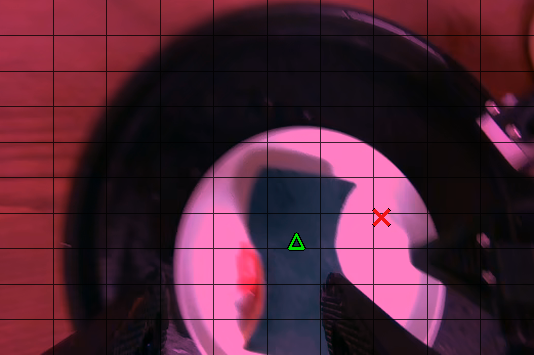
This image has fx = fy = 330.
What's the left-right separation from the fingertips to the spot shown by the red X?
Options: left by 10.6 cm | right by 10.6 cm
right by 10.6 cm
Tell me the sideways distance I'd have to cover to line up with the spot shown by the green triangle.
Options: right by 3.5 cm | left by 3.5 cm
right by 3.5 cm
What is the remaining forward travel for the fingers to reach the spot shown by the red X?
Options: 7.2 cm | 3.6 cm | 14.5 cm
14.5 cm
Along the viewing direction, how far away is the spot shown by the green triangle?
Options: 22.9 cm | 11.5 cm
22.9 cm
